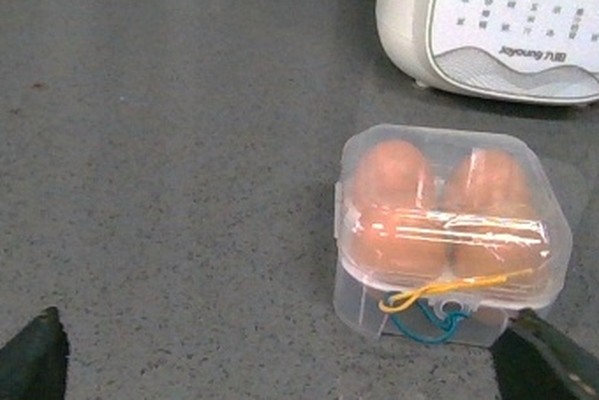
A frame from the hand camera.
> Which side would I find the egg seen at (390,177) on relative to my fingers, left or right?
right
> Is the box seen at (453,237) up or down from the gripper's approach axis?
down
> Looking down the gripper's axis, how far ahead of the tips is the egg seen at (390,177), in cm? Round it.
22 cm
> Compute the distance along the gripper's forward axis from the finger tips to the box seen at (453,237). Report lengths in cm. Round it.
17 cm
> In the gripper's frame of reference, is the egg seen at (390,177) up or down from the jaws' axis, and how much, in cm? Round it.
down: 10 cm
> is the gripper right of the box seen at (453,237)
no
